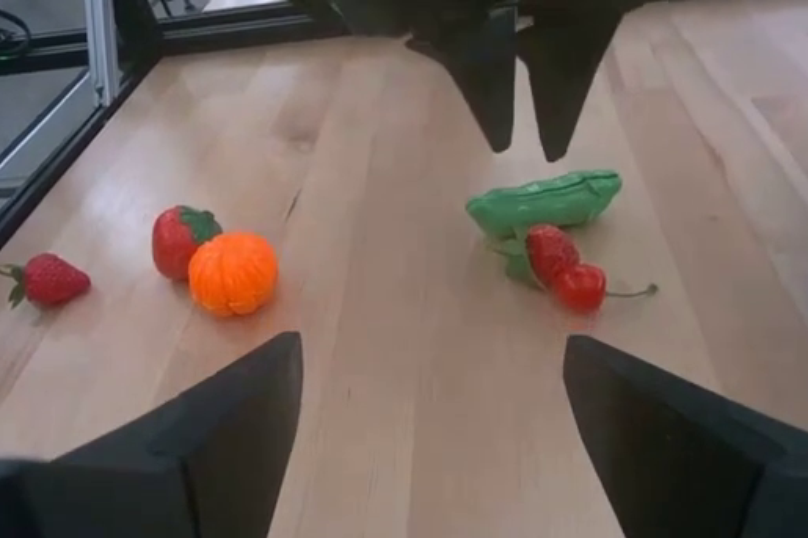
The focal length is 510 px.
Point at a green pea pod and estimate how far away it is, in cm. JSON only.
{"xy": [565, 201], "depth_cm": 30.0}
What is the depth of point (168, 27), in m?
0.615
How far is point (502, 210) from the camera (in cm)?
29.7
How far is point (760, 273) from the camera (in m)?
0.275
